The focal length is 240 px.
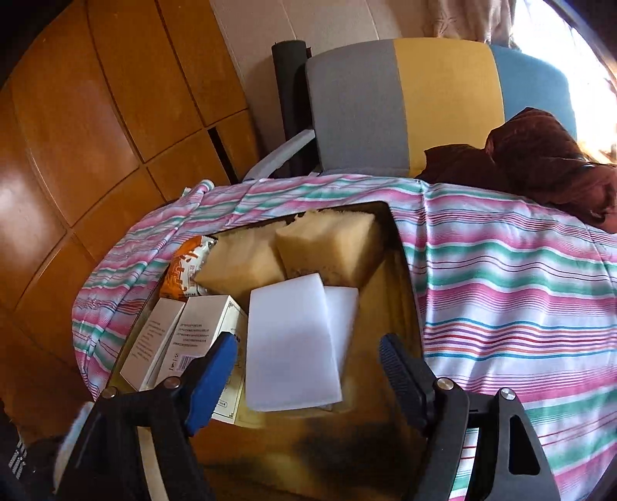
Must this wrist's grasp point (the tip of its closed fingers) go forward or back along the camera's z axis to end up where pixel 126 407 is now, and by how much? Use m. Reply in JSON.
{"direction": "back", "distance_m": 0.076}

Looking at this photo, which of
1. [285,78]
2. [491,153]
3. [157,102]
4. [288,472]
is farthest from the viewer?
[285,78]

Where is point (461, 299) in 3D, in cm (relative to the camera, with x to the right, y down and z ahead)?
(13.4, 2.5, 17.5)

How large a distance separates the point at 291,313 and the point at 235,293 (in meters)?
0.063

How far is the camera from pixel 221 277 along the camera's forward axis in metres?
0.199

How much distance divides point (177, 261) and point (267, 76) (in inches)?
50.50

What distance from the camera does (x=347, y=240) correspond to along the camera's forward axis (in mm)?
188

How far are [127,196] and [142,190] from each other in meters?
0.068

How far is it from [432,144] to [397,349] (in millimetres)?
864

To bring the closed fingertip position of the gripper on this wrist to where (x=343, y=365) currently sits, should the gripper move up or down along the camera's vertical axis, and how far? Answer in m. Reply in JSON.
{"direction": "down", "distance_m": 0.028}

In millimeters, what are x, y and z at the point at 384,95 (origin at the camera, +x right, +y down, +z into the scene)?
(275, -633, 650)

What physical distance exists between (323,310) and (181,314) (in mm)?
129

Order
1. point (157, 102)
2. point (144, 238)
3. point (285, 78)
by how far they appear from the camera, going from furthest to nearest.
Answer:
point (285, 78), point (157, 102), point (144, 238)

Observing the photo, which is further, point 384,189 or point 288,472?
point 384,189

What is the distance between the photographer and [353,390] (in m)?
0.160

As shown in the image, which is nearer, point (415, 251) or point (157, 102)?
point (415, 251)

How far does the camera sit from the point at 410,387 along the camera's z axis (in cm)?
7.3

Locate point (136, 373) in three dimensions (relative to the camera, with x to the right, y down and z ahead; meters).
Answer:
(-0.153, 0.092, 0.156)

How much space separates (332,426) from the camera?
0.145 metres

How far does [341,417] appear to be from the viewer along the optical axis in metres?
0.147

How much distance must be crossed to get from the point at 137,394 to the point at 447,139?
37.27 inches

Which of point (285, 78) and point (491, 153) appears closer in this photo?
point (491, 153)

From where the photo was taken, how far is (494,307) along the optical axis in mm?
164

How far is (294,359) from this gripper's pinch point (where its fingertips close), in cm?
2.6

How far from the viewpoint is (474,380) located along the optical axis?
0.131 metres

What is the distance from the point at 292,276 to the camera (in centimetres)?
22.3

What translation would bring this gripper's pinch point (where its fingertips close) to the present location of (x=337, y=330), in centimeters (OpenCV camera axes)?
(2.0, 0.6, 3.8)
